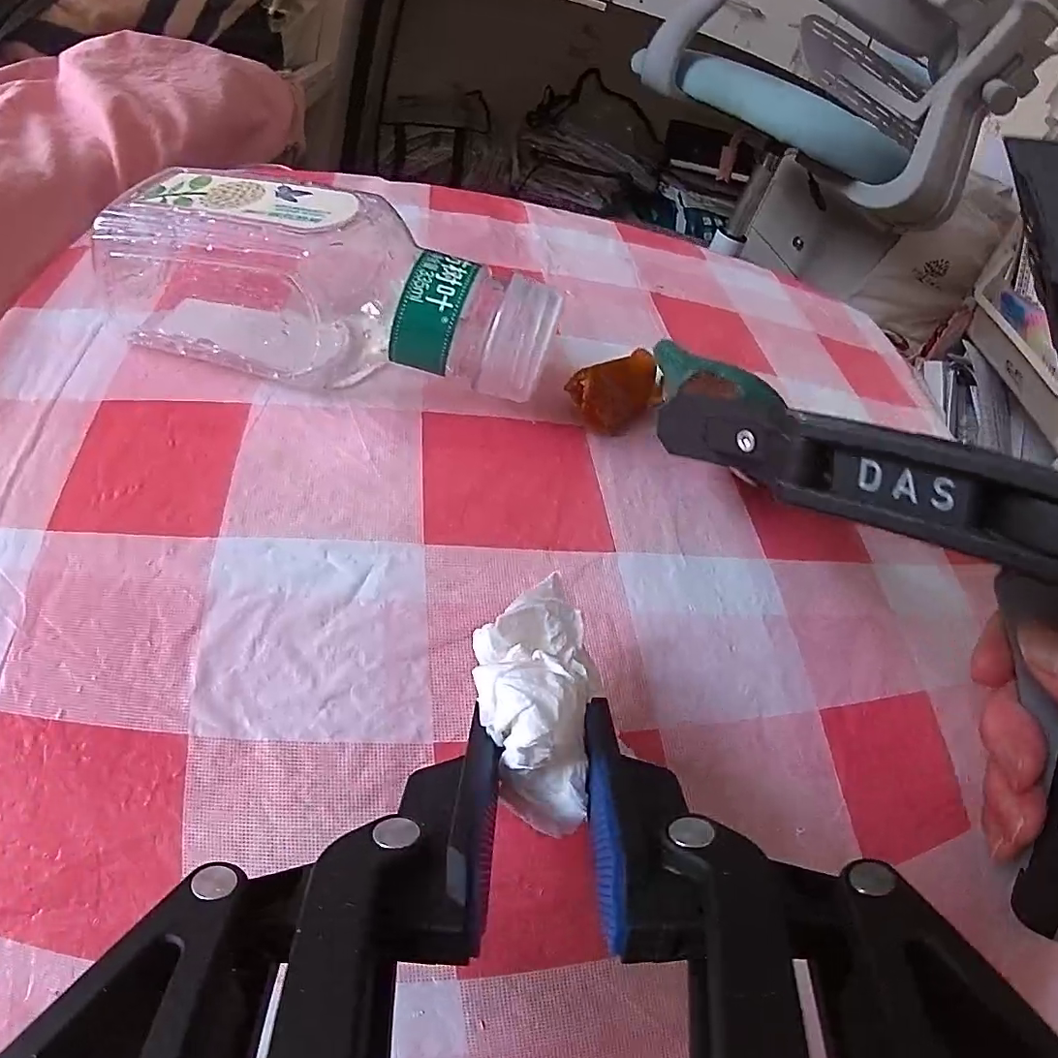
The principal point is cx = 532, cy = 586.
### Give the bottle's coordinates in the camera frame, in centimeters, with axes x right, y down, z forward.
[-6.4, -8.0, 14.8]

### Report the vector from the camera to the tissue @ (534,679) as three numbers in centimeters, with axes x right, y down, z forward.
[0.0, 2.1, 11.3]

